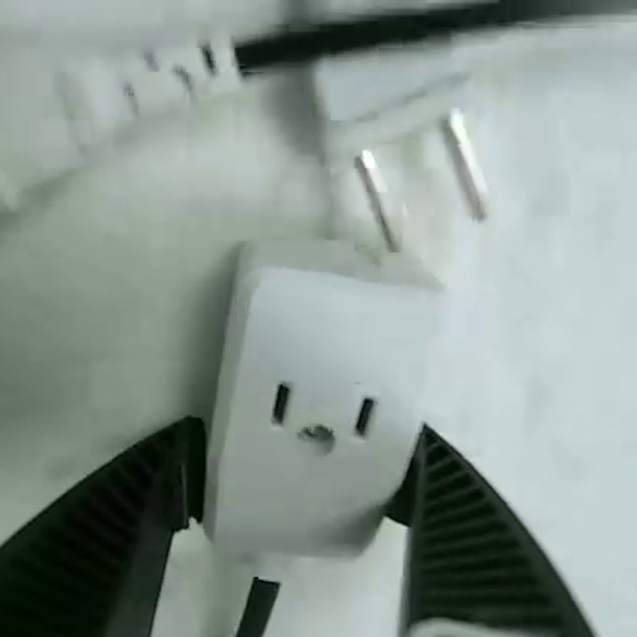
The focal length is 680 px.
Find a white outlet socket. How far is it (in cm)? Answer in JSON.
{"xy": [317, 362], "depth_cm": 10.3}
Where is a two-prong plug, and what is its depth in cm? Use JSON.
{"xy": [394, 107], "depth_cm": 9.6}
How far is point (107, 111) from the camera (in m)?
0.099
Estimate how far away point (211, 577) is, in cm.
14.1
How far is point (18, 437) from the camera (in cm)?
12.7
